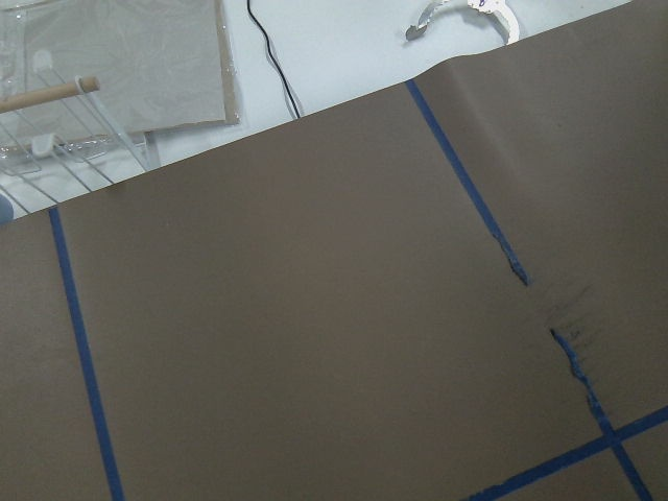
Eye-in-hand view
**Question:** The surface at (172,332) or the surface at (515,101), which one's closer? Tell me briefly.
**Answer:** Going with the surface at (172,332).

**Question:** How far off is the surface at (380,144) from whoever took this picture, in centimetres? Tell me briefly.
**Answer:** Looks like 51.0 cm.

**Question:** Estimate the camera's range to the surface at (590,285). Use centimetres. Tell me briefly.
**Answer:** About 45.2 cm from the camera.

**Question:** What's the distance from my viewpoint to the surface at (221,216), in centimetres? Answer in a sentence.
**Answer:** That's 49.0 cm.

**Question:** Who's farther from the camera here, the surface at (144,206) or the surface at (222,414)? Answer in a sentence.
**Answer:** It's the surface at (144,206).

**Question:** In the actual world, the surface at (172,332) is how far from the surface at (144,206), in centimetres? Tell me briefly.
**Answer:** Just about 13.7 cm.

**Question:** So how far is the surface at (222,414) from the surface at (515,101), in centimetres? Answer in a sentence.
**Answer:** It comes to 43.3 cm.

